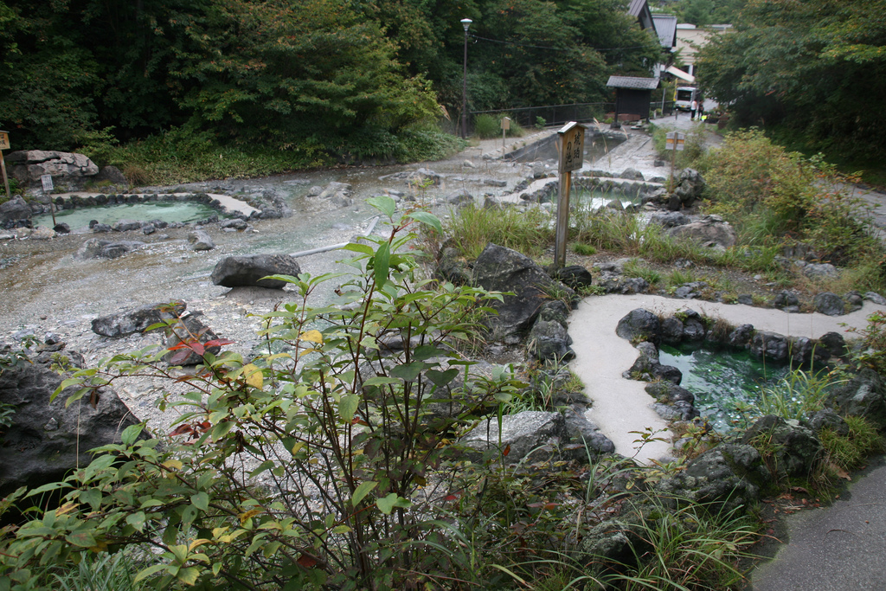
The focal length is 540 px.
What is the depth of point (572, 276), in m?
5.09
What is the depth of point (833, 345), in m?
4.11
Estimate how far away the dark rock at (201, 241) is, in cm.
694.9
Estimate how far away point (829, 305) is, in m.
4.68
